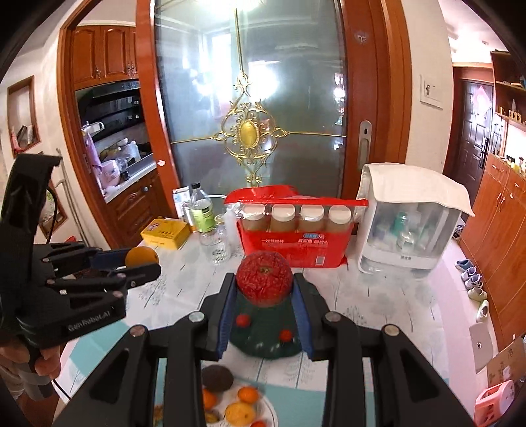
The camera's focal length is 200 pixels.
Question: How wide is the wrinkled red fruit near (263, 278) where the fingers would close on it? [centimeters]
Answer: 3.3 centimeters

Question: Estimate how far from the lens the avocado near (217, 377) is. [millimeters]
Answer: 281 millimeters

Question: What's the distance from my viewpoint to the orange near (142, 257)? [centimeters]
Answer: 16.3 centimeters

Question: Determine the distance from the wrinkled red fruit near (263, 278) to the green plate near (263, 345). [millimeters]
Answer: 350 millimeters

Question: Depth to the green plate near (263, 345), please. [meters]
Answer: 0.373 meters

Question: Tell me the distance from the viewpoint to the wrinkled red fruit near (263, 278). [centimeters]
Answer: 10.6 centimeters

